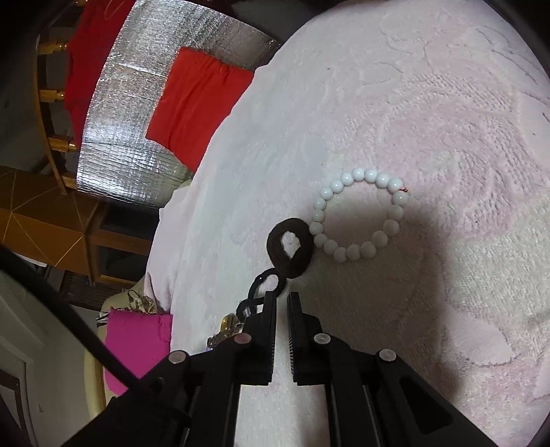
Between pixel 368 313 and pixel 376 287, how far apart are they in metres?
0.01

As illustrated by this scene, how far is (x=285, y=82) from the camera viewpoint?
25.8 cm

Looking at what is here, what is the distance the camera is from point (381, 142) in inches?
4.72

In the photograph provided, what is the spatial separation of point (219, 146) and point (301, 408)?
505 mm

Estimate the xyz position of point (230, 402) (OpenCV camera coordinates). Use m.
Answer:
(-0.014, 0.047, 0.047)

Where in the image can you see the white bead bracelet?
(359, 215)

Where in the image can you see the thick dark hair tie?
[290, 253]

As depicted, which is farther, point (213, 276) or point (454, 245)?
point (213, 276)

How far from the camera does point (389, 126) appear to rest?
0.12 metres

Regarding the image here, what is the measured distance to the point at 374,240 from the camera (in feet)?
0.37

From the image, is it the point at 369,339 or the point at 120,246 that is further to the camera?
the point at 120,246

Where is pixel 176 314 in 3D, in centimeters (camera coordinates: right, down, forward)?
(-29.1, 20.7, 52.5)

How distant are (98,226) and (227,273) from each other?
971 millimetres

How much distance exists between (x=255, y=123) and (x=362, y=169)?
242mm

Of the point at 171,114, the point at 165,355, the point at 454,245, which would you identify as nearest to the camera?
the point at 454,245

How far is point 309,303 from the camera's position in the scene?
0.467 ft

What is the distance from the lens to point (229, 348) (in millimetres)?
71

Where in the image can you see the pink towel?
(447, 103)

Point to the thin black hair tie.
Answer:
(265, 284)

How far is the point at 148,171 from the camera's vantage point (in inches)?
32.74

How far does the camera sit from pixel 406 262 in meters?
0.10
